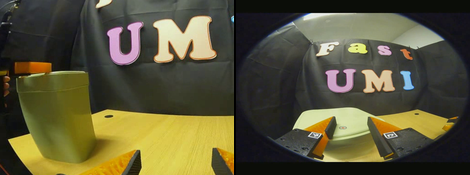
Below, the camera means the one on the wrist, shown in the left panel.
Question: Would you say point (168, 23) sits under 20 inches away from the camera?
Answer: no

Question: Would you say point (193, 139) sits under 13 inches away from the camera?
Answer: no

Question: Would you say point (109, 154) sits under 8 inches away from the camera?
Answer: no

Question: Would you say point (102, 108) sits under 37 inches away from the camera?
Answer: no

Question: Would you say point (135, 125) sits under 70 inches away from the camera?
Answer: yes

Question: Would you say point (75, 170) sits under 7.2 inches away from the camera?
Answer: no

